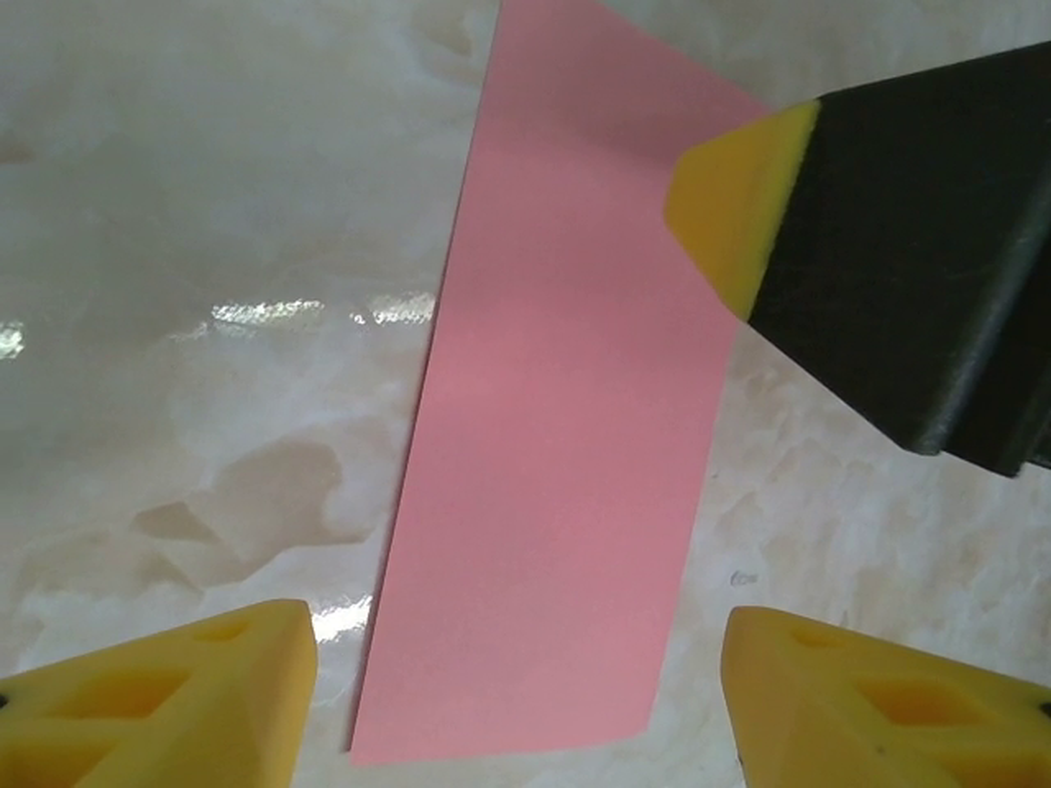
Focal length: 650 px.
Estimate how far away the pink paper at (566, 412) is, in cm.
17.4
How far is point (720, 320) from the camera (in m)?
0.195
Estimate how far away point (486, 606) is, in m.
0.168
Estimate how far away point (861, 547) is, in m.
0.259
